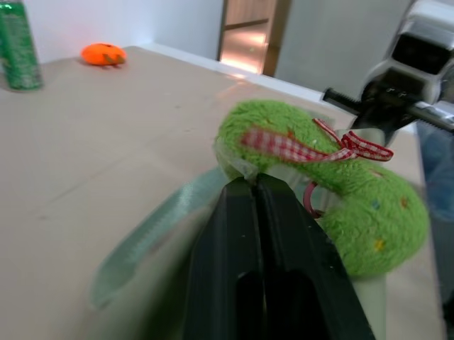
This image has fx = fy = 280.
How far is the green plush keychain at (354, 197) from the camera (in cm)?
9.5
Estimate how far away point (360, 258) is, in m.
0.088
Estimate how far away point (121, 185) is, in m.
0.328
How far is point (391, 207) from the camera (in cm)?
9.1
